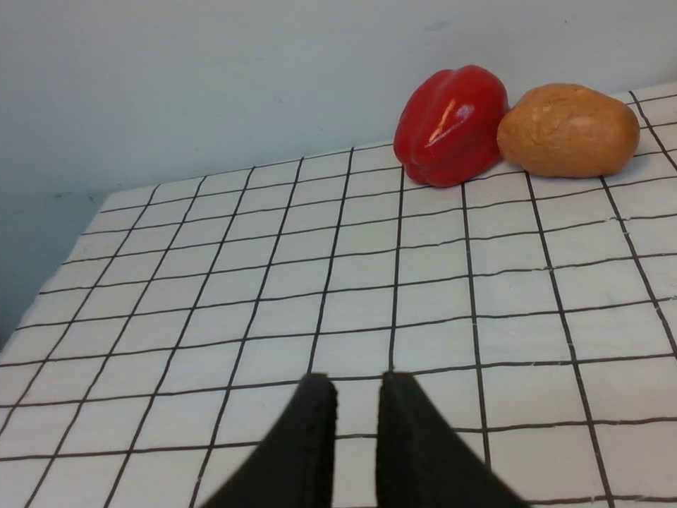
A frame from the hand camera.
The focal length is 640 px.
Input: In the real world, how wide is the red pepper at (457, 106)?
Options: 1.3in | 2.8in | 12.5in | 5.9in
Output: 2.8in
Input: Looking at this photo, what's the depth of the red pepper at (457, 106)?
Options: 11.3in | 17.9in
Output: 17.9in
